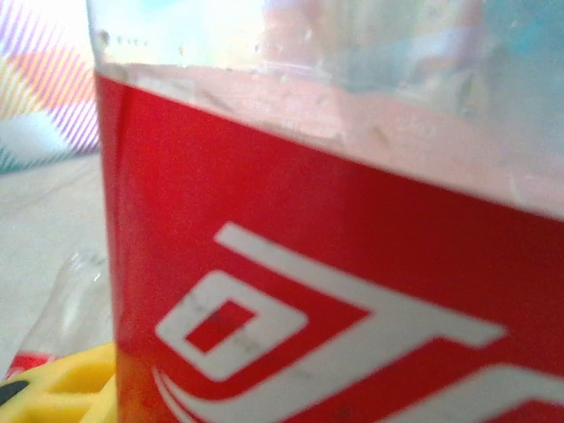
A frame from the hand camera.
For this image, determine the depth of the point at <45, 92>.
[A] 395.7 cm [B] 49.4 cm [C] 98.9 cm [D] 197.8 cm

[B]

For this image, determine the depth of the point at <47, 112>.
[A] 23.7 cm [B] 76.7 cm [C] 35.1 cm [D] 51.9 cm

[D]

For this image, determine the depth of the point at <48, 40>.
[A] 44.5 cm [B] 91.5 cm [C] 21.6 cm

[A]

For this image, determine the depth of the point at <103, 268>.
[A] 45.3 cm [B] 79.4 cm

[A]

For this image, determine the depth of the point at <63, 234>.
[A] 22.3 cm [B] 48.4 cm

[B]

